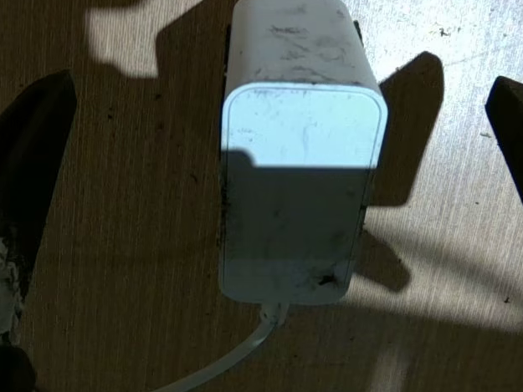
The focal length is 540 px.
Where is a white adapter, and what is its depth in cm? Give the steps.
Location: (305, 113)
Endpoints: (220, 144), (378, 155)
Apparent span = sqrt((378 - 220)^2 + (155 - 144)^2) = 158 px
Actual span: about 2.8 cm
Distance = focal length * actual span / apparent span = 540 * 2.8 / 158 = 9.6 cm
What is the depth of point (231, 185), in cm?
9.8
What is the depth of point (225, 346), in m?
0.171
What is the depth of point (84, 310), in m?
0.168
